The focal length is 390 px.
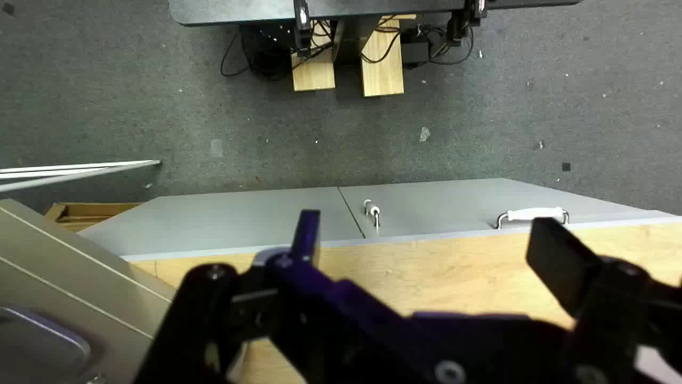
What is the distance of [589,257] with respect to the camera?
0.412 feet

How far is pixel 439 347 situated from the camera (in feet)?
0.251

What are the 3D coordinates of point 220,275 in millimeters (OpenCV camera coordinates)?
(-34, 23, 108)

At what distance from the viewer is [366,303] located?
0.092m

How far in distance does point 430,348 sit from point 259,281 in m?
0.057

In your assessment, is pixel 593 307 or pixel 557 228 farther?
pixel 557 228

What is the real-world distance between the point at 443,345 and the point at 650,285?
0.073 meters

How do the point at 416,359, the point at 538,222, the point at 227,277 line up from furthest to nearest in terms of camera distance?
the point at 538,222 → the point at 227,277 → the point at 416,359

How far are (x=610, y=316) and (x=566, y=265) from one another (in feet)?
0.158

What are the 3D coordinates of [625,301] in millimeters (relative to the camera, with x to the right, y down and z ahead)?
(67, 26, 93)

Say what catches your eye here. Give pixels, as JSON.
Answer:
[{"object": "wooden counter", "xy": [453, 277]}]

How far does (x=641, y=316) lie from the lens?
0.088 metres

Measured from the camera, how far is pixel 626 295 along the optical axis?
0.096 m

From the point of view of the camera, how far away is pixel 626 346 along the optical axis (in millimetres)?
78

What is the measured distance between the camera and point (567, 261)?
13.3cm

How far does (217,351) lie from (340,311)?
2.9cm

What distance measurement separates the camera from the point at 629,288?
10.4cm

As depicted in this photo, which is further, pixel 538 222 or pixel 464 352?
pixel 538 222
